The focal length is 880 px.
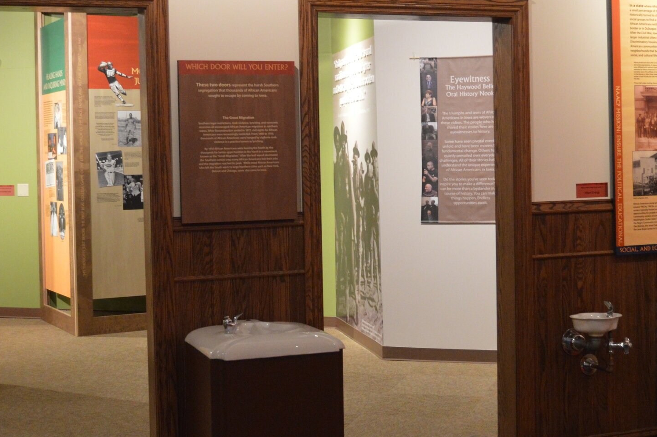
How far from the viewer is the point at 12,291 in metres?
9.66

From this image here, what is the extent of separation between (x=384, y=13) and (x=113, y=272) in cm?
550

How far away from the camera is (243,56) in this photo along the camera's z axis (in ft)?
12.4

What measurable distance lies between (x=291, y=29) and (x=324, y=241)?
16.6ft

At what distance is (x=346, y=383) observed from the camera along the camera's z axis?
667 cm

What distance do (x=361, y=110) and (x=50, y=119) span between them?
3500mm

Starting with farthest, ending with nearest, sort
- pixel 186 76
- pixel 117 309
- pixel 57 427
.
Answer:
pixel 117 309 → pixel 57 427 → pixel 186 76

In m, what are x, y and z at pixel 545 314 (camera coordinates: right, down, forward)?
(1.06, 0.47, 4.37)

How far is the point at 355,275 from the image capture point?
8.06 m

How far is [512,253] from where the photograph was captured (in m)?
4.30

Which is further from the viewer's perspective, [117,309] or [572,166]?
[117,309]

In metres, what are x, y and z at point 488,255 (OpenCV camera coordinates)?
(1.27, 0.29, 7.04)

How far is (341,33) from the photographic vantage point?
8.28 meters

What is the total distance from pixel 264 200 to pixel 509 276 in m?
1.32

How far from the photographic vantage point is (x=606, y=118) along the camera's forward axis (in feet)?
14.6

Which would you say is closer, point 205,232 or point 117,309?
point 205,232

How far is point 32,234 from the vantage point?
9.59 meters

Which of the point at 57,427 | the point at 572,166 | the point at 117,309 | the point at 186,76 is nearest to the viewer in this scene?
the point at 186,76

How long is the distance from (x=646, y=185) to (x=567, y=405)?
1.18 m

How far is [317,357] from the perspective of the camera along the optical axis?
3342 mm

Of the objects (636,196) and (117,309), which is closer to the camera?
(636,196)

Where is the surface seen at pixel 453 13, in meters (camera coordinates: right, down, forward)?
(0.59, -0.96, 4.11)

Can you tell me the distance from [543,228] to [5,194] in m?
7.04
